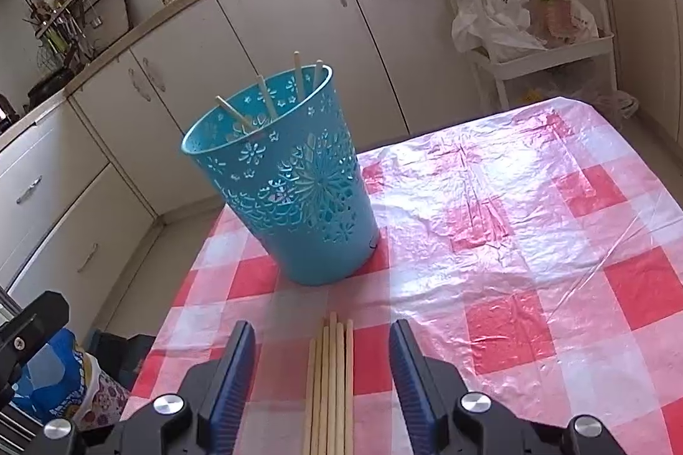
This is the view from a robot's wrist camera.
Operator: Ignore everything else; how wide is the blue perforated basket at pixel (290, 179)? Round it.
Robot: Around 11 cm, I'd say.
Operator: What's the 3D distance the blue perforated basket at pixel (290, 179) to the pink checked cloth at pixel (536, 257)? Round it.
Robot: Just about 19 cm.
